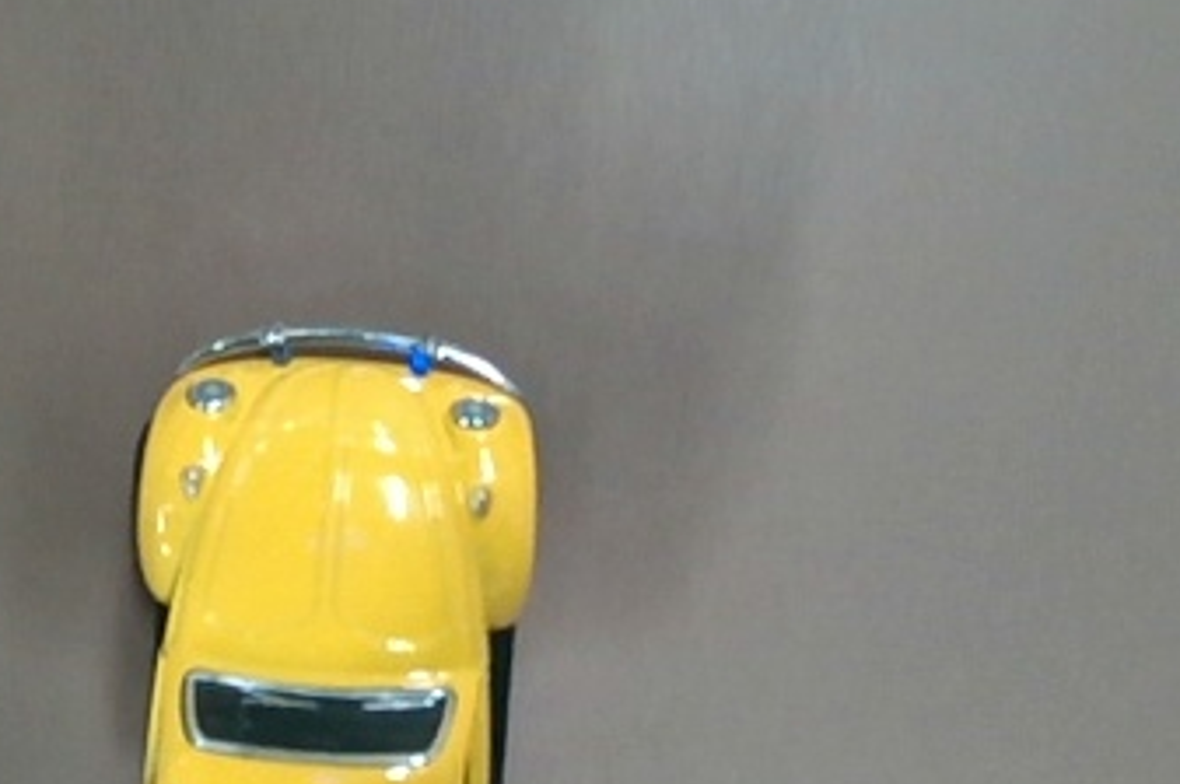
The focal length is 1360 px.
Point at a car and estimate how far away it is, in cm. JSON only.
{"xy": [337, 477], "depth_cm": 14.4}
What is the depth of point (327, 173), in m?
0.169
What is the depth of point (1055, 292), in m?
0.171
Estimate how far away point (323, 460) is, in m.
0.144
